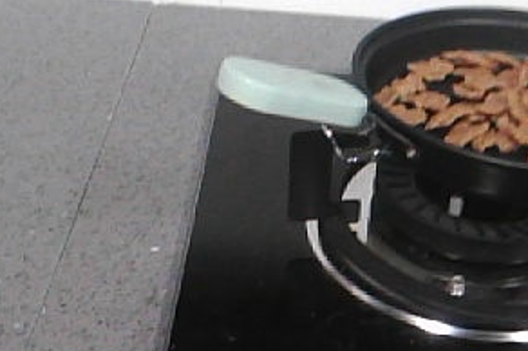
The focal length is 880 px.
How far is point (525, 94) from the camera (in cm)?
43.7
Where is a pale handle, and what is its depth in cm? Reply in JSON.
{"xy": [266, 85], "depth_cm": 33.0}
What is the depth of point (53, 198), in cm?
47.2
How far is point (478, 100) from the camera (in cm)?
43.9
